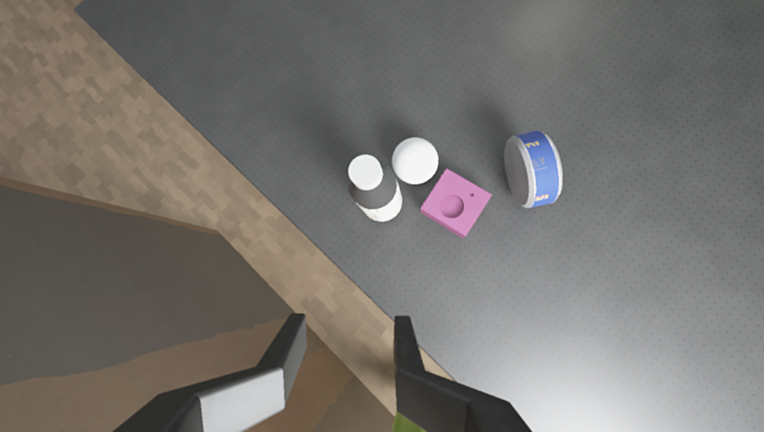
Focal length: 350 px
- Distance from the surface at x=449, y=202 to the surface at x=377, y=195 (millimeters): 121 millimetres
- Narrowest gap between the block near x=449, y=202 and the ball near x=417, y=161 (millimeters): 10 millimetres
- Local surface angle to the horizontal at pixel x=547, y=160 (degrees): 7°
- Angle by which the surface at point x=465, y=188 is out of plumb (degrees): 89°
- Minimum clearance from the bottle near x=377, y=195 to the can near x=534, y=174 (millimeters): 136 millimetres
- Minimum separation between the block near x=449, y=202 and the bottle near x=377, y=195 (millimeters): 25 millimetres
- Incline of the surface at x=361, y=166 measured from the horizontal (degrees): 0°
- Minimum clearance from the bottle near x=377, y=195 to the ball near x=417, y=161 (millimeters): 11 millimetres
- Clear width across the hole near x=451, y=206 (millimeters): 30 millimetres
